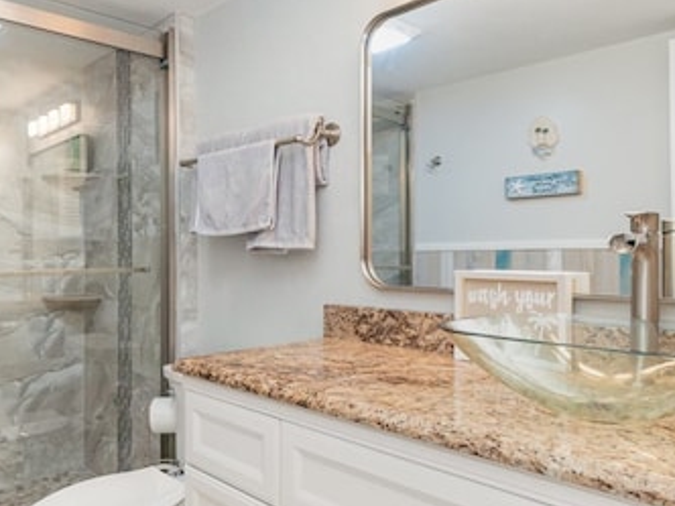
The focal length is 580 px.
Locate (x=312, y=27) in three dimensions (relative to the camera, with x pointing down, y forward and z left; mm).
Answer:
(-722, 1864, 90)

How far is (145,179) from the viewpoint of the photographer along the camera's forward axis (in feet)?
7.67

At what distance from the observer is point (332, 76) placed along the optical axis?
1.80 meters

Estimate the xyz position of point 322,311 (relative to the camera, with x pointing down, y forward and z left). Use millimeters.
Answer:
(185, 1819, 56)

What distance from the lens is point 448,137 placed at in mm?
1555

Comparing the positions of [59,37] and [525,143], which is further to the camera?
[59,37]

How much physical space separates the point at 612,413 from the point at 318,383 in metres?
0.49

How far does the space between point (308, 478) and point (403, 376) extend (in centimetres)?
29

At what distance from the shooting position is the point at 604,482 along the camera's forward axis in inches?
27.7

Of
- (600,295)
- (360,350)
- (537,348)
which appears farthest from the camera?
(360,350)

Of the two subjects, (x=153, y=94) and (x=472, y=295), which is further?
(x=153, y=94)

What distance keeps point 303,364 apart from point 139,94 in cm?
155

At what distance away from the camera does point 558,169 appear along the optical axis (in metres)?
1.36

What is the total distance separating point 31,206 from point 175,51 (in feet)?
2.74

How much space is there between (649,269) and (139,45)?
1958mm

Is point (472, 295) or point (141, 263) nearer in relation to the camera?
point (472, 295)

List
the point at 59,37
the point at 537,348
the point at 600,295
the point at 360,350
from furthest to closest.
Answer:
the point at 59,37 → the point at 360,350 → the point at 600,295 → the point at 537,348

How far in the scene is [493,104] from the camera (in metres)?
1.48

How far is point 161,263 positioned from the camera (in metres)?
2.35

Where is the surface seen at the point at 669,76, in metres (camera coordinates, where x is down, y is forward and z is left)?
(-0.35, 1.22, -0.64)

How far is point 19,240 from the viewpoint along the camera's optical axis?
2.09m

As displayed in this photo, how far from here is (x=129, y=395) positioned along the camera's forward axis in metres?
2.33

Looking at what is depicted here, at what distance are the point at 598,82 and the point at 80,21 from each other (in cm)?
180
